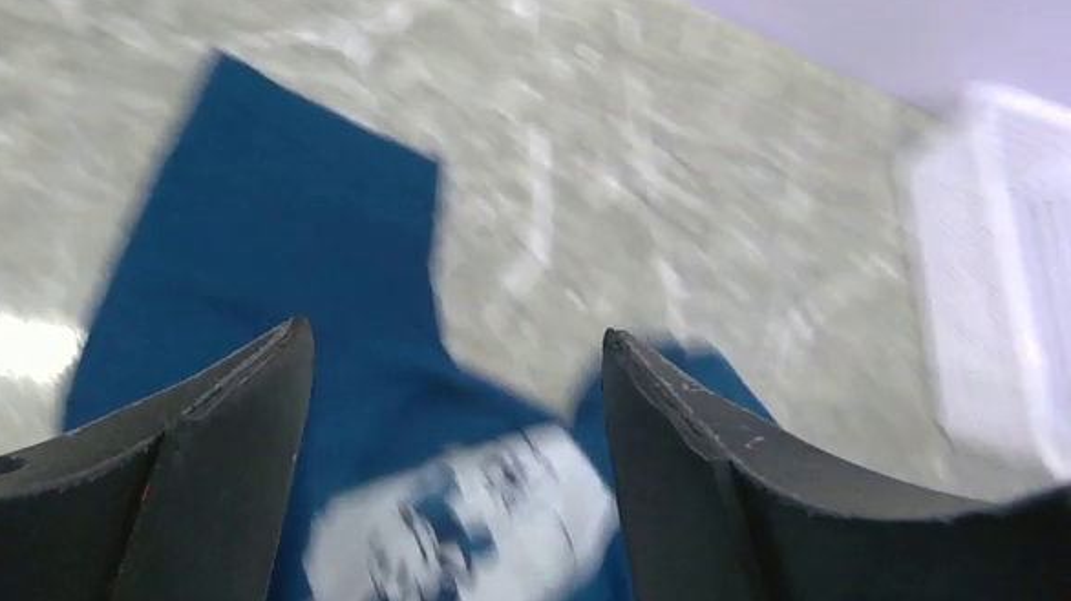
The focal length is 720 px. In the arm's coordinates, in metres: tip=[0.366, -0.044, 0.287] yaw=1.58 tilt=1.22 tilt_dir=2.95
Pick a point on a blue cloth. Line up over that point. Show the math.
Blue cloth: pixel (286, 210)
Where the gripper would land: (229, 414)
Gap right in the image ≈ 0.019 m
Gap up in the image ≈ 0.118 m
Image right, in the arm's axes = (cos(yaw), sin(yaw)) = (cos(1.58), sin(1.58)) = (-0.009, 1.000)
Image up, in the arm's axes = (-sin(yaw), cos(yaw)) = (-1.000, -0.009)
Move = gap right × image right + gap up × image up = 0.019 × (-0.009, 1.000) + 0.118 × (-1.000, -0.009) = (-0.118, 0.018) m
Goal = tip + move = (0.366, -0.044) + (-0.118, 0.018) = (0.248, -0.026) m
Length of the move = √((-0.118)² + 0.018²) = 0.119 m
Lined up to begin with (within 0.02 m)? 0.119 ≥ 0.02, so no
